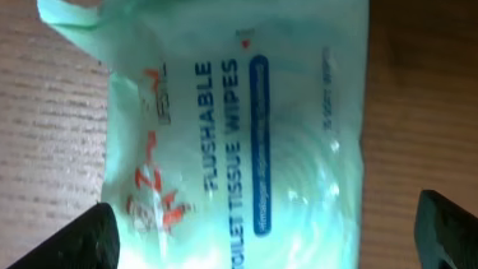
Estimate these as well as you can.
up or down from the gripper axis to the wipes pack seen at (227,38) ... Up.
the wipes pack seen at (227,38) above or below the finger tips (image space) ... Above.
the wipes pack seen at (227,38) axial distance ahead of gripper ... 2cm.
